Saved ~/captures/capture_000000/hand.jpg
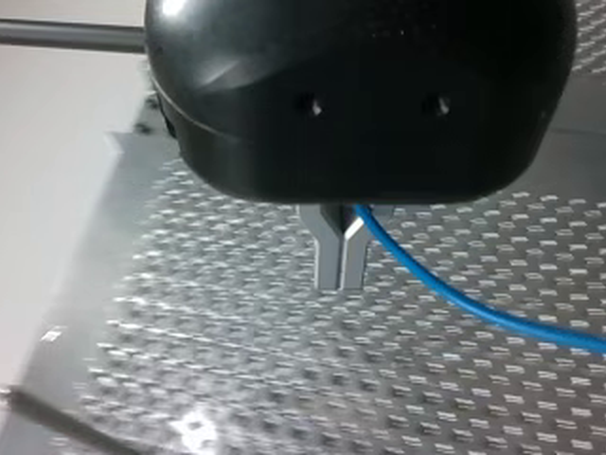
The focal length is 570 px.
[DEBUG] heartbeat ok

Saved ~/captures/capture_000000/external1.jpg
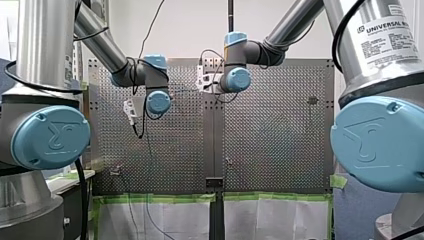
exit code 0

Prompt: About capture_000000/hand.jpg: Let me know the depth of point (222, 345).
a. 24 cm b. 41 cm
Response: b

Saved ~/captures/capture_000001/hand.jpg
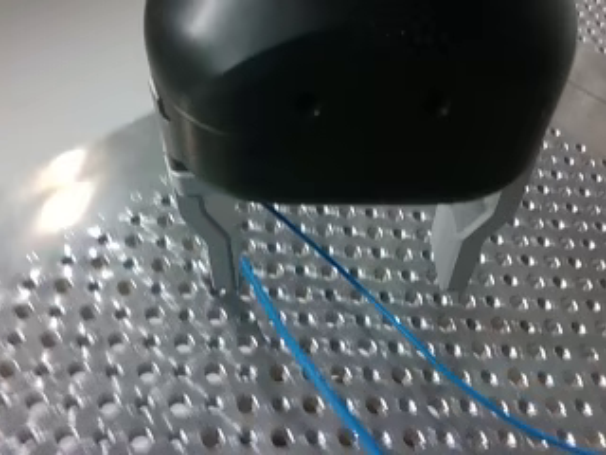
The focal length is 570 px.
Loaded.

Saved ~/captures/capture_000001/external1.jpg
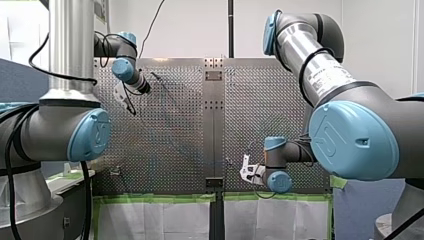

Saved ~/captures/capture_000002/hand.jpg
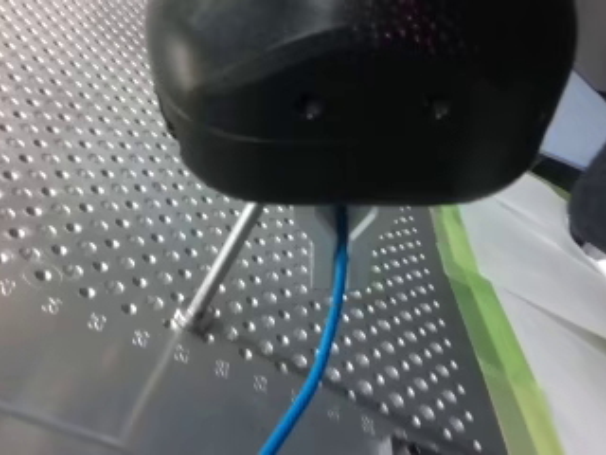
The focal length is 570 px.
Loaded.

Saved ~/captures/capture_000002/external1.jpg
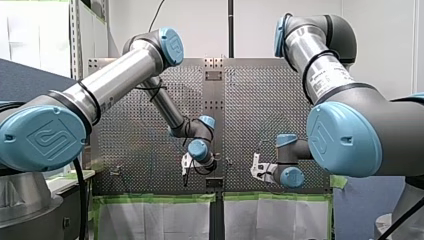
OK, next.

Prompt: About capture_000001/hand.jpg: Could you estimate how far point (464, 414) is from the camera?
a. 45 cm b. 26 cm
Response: b

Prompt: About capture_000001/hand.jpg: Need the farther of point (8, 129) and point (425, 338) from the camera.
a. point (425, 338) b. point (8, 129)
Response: b

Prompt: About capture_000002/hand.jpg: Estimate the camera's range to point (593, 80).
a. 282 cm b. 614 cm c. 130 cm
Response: c

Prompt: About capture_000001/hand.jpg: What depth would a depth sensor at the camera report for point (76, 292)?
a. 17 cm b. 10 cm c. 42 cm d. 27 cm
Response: d

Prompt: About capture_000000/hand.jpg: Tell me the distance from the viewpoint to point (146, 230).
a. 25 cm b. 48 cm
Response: b

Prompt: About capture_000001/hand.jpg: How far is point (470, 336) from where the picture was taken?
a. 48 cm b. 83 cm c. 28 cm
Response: c

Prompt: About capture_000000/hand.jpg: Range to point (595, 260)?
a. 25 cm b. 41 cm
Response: b

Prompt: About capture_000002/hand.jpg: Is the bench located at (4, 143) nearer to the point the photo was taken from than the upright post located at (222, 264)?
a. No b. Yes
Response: a

